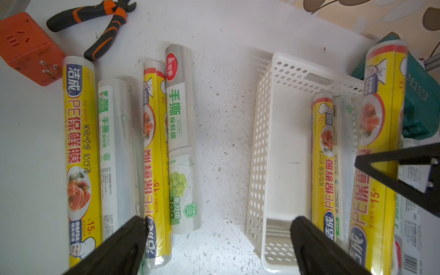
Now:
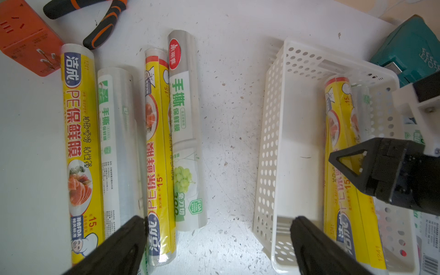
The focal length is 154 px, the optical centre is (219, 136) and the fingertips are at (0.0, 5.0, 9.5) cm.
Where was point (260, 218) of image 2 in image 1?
[251, 221]
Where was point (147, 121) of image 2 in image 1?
[144, 129]
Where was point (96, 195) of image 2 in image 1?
[95, 200]
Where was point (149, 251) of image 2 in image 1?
[145, 254]
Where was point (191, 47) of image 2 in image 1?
[187, 60]
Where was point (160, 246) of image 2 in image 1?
[156, 248]
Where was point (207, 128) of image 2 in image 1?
[201, 135]
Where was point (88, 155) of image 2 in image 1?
[87, 162]
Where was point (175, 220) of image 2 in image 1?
[171, 223]
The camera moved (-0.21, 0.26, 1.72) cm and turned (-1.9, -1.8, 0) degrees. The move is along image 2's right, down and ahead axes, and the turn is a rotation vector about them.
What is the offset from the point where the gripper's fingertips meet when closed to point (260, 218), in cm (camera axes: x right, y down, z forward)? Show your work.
Same point in image 1: (251, 221)
Lens distortion: small
Corrected for the turn = (251, 221) rotated by (1.9, 1.8, 0) degrees = (255, 215)
Parallax in x = 255 − 260 = -5 px, too small to triangulate
Depth ≈ 25.4 cm
Right of the camera ≈ 6.7 cm
Down from the camera ≈ 12.7 cm
Offset = (right, down, depth) − fingertips = (6.7, 12.7, 25.4) − (0.0, 5.0, 9.5) = (6.7, 7.7, 15.9) cm
Between the fingers? no
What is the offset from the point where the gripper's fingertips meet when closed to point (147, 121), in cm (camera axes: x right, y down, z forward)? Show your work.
Same point in image 1: (144, 129)
Lens distortion: small
Corrected for the turn = (144, 129) rotated by (1.9, 1.8, 0) degrees = (150, 124)
Parallax in x = 150 − 147 = 3 px, too small to triangulate
Depth ≈ 24.0 cm
Right of the camera ≈ -11.3 cm
Down from the camera ≈ -2.2 cm
Offset = (right, down, depth) − fingertips = (-11.3, -2.2, 24.0) − (0.0, 5.0, 9.5) = (-11.3, -7.2, 14.5) cm
Between the fingers? no
